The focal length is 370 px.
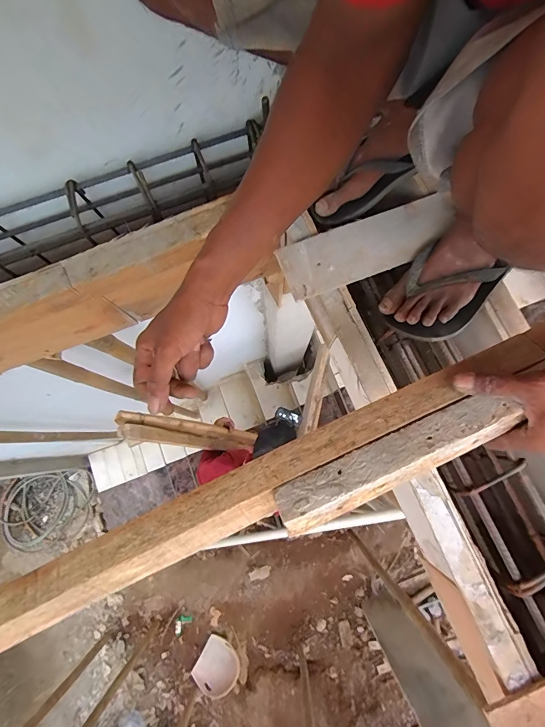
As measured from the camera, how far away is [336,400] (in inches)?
95.27

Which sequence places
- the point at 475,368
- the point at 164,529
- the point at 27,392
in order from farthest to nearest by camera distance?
the point at 27,392, the point at 475,368, the point at 164,529

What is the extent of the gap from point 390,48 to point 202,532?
464mm

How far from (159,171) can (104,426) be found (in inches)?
79.17

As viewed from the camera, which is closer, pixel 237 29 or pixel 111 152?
pixel 237 29

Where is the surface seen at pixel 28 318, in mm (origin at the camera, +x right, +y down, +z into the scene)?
(-417, -77, 628)

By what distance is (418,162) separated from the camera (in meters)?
0.330

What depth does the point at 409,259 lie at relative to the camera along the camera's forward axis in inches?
23.33

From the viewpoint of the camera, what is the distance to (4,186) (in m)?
0.683

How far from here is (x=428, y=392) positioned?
37.4cm

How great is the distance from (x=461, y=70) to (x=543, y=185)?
0.487 ft

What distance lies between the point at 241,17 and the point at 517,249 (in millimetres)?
373

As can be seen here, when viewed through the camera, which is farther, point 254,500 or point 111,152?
point 111,152

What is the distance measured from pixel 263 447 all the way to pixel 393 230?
0.915 meters

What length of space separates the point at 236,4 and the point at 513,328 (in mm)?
551

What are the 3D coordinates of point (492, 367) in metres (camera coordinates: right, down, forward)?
(0.227, 0.004, 0.378)

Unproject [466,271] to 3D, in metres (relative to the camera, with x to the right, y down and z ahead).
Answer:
(0.290, -0.138, 0.549)

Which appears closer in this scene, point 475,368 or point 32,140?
point 475,368

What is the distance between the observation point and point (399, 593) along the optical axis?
6.762 feet

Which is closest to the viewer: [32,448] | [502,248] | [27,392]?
[502,248]

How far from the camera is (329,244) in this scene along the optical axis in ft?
1.925

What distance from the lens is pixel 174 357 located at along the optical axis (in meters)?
0.376

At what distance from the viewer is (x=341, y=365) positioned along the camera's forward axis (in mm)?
842
